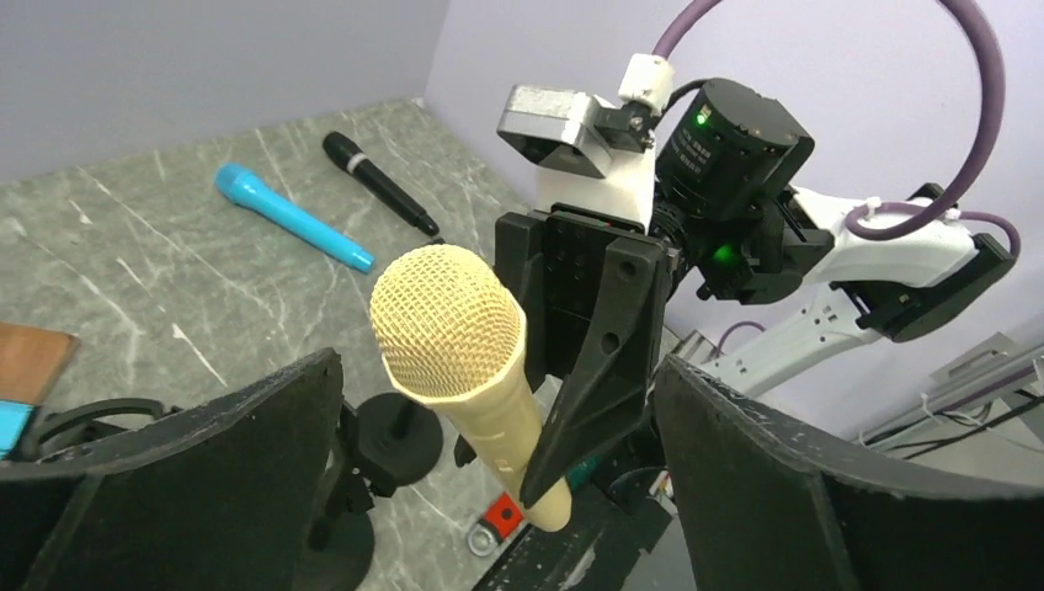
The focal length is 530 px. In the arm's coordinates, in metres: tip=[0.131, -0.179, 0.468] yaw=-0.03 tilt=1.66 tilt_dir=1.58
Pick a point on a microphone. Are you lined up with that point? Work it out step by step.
Microphone: at (447, 317)
Where the gripper would land if it went straight down: (471, 405)
Offset right in the image: about -0.016 m
Offset up in the image: about 0.014 m
Image right, in the arm's axes = (cos(yaw), sin(yaw)) = (cos(-0.03), sin(-0.03)) = (1.000, -0.030)
Image up, in the arm's axes = (-sin(yaw), cos(yaw)) = (0.030, 1.000)
Move = offset right * image right + offset up * image up = -0.016 * (1.000, -0.030) + 0.014 * (0.030, 1.000) = (-0.016, 0.014) m
Goal = tip + move = (0.131, -0.179) + (-0.016, 0.014) = (0.115, -0.165) m
Distance to move = sqrt((-0.016)^2 + 0.014^2) = 0.021 m
Lined up (within 0.02 m)? 0.021 >= 0.02, so no
